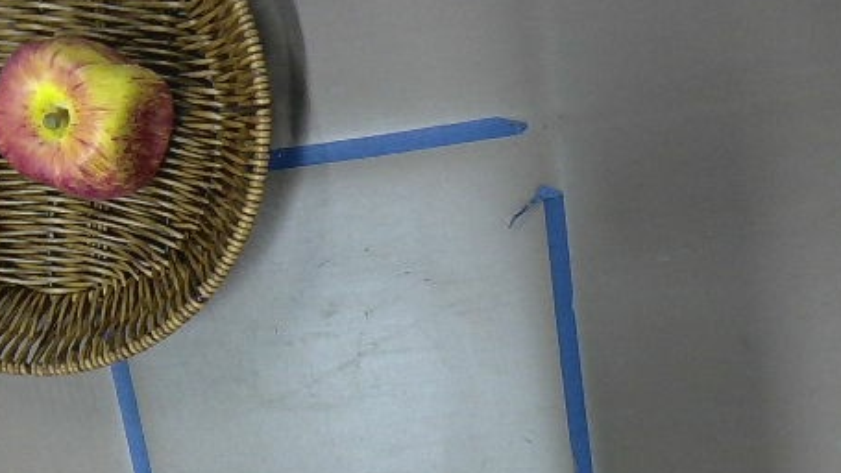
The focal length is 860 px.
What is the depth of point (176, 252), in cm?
43.2
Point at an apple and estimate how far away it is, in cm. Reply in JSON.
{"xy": [84, 117], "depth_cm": 35.7}
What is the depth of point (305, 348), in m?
0.449
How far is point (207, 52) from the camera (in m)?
0.410
